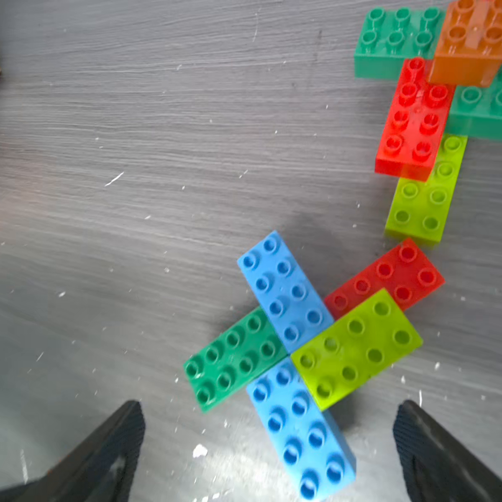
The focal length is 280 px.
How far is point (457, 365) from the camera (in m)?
0.17
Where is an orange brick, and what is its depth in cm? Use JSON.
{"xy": [479, 21], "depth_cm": 14.5}
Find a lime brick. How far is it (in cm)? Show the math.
Pixel: (368, 340)
Edges: (305, 383), (404, 315)
Span in the image = √((404 - 305)² + (383 - 315)²) = 120 px
Actual span ≈ 6.2 cm
Depth = focal length × actual span / span in the image = 280 × 6.2 / 120 = 14.5 cm
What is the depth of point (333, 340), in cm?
15.4
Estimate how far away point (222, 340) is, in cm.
17.6
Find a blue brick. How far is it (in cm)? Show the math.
Pixel: (298, 314)
Edges: (254, 246), (312, 338)
Span in the image = √((312 - 254)² + (338 - 246)²) = 109 px
Actual span ≈ 6.3 cm
Depth = focal length × actual span / span in the image = 280 × 6.3 / 109 = 16.2 cm
